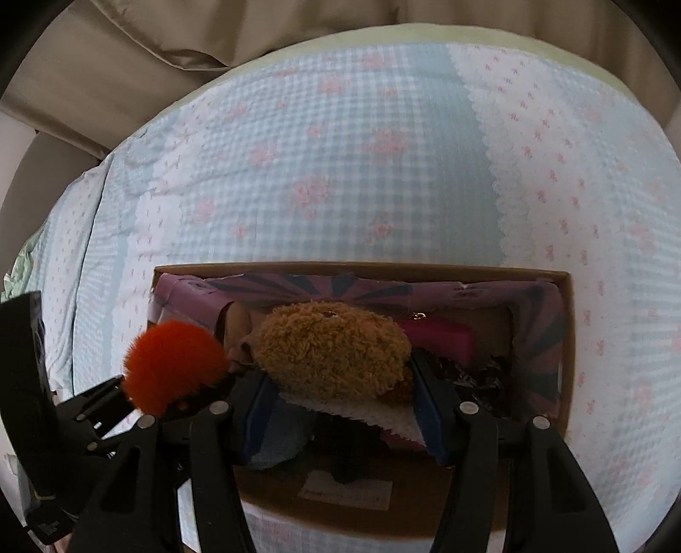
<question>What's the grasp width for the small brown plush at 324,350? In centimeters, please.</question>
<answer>Width-wise, the small brown plush at 324,350 comes in at 4.1 cm.</answer>
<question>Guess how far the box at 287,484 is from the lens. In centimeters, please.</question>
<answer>Along the camera's viewing axis, the box at 287,484 is 14.9 cm out.</answer>
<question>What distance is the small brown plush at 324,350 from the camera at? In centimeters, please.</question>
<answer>The camera is separated from the small brown plush at 324,350 by 10.2 cm.</answer>
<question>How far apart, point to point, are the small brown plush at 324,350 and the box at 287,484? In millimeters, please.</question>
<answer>Between the small brown plush at 324,350 and the box at 287,484, the distance is 132 mm.</answer>
